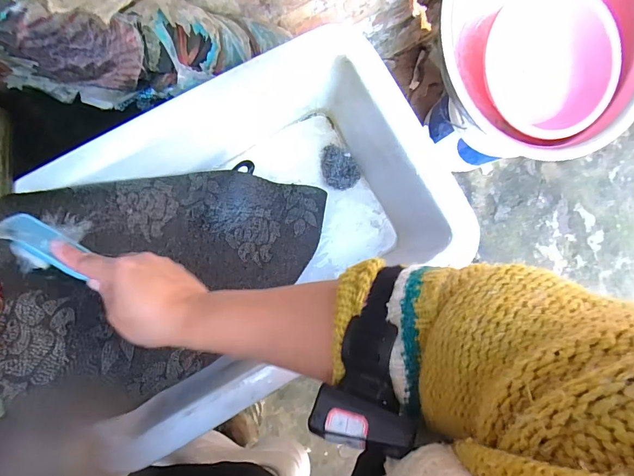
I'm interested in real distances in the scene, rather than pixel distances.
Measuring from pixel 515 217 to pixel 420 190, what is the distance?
3.275 ft

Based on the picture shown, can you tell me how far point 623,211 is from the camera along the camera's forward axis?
147.4 centimetres

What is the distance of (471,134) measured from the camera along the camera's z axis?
1.05 metres

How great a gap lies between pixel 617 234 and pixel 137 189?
5.525 ft

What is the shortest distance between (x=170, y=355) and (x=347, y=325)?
26.2 centimetres

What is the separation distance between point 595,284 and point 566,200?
13.10 inches

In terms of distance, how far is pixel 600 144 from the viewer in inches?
36.23

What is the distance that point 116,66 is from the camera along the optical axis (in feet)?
1.51

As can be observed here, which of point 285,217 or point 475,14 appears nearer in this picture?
point 285,217

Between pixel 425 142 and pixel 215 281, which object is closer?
pixel 215 281

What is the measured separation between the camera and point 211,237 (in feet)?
1.92

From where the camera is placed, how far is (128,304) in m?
0.35

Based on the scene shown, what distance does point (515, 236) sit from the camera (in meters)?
1.39

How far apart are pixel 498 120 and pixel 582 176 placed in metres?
0.70

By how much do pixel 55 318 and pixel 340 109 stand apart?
0.50 m

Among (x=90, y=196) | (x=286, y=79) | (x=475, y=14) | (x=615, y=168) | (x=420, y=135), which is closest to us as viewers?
(x=90, y=196)

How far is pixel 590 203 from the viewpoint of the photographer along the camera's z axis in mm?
1445

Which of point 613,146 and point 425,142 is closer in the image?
point 425,142

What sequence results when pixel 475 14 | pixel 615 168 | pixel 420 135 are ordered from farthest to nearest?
pixel 615 168 → pixel 420 135 → pixel 475 14

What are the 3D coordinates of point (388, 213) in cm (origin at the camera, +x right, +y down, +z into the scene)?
(12.6, -4.3, 68.4)

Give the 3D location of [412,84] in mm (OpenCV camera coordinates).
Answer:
(336, -543, 1362)

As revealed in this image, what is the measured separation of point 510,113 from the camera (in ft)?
3.14

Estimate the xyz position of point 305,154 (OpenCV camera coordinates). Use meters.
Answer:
(-0.021, -0.150, 0.698)
